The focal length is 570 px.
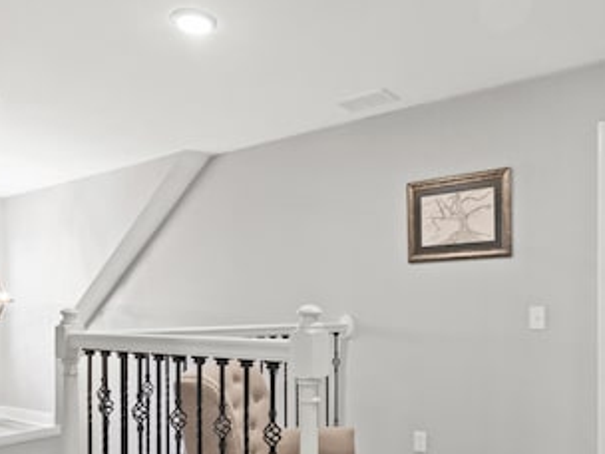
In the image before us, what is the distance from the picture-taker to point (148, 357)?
6.92ft

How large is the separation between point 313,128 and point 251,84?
78cm

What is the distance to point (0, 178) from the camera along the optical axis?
593 cm

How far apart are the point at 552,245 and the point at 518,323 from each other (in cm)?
45

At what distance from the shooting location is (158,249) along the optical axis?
17.1 feet

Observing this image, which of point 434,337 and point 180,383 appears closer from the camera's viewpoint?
point 180,383

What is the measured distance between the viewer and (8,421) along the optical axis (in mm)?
6574

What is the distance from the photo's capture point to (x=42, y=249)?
6267mm

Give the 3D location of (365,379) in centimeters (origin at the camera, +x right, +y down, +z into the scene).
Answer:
(41, 99, 358)

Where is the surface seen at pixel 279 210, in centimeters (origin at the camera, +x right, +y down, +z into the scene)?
(-15, -10, 429)

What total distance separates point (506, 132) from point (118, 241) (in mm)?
3474

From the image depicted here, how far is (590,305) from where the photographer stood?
275cm

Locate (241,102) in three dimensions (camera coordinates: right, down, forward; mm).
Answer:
(-347, -731, 3688)

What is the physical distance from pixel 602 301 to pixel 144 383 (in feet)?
7.10

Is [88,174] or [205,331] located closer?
[205,331]

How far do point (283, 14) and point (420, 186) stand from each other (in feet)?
4.33

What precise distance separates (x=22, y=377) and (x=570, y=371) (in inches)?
233

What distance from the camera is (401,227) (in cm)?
356

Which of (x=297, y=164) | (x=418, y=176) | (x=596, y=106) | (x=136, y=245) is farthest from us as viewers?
(x=136, y=245)

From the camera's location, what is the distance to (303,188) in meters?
4.15

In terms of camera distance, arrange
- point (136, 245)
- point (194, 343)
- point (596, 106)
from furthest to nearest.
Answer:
point (136, 245)
point (596, 106)
point (194, 343)

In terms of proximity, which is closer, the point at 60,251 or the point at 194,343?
the point at 194,343

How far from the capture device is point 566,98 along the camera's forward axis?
2992 millimetres
